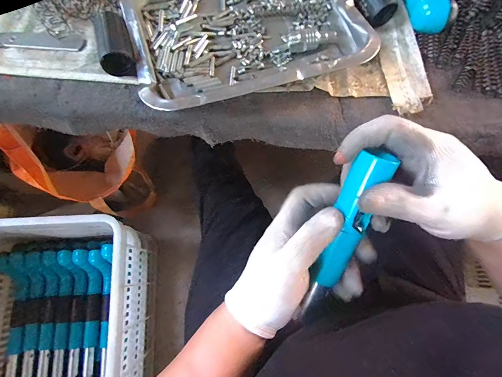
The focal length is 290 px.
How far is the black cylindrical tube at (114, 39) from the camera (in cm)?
30.9
